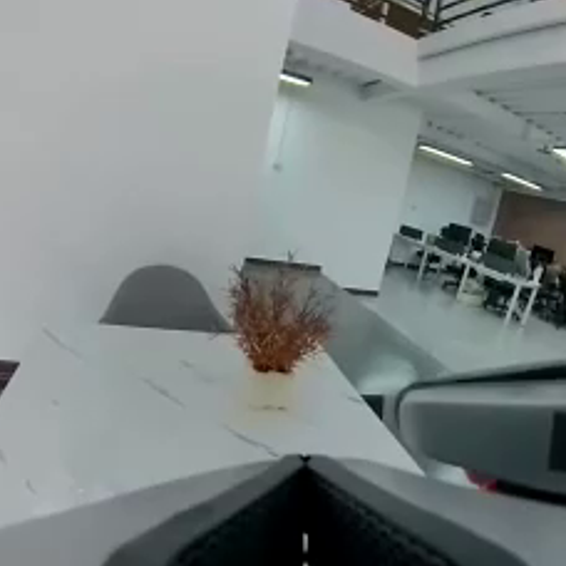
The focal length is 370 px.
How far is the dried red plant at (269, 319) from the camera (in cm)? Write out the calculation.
Physical size ≈ 16.7 cm
Opposite edges: (235, 324), (328, 313)
Size in the image = √((328 - 235)² + (324 - 313)²) = 94 px
Depth = focal length × physical size / size in the image = 370 × 16.7 / 94 = 65.7 cm
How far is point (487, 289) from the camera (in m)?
5.503
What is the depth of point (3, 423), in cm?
46.2
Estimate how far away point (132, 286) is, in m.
1.147
